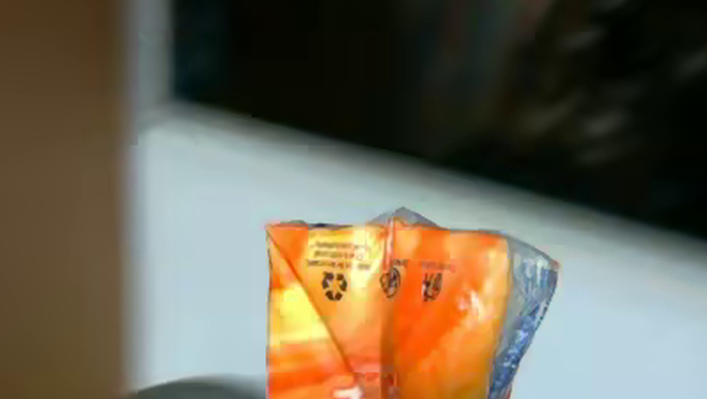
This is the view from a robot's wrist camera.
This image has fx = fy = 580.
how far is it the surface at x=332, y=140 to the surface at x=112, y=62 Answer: Looks like 22.2 centimetres.
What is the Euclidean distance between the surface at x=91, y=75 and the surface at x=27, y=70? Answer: Looks like 5.5 centimetres.
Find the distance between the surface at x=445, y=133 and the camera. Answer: About 49.2 centimetres from the camera.
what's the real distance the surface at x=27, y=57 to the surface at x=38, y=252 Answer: About 17.4 centimetres, straight-line.
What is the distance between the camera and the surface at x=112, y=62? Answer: Depth: 57.8 centimetres.
